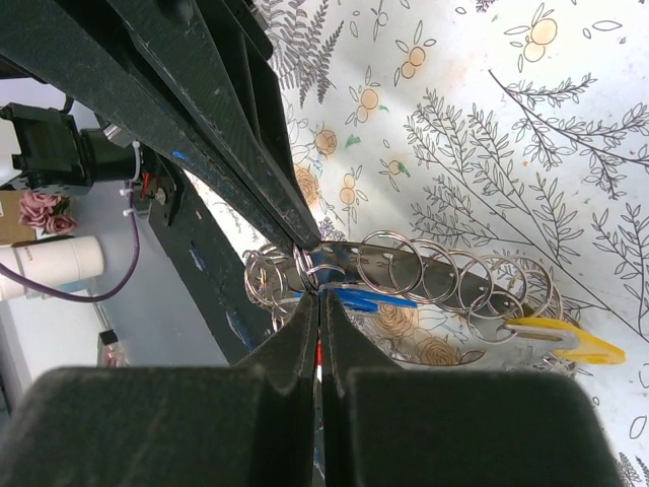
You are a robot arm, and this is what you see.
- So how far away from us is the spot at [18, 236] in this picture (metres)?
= 0.879
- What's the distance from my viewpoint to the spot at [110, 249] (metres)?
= 0.688
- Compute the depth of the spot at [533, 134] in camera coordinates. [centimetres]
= 17.4
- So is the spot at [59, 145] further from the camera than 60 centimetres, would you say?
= no
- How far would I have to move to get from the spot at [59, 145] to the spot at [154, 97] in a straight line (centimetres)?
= 37.1
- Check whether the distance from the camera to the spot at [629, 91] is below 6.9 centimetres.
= no
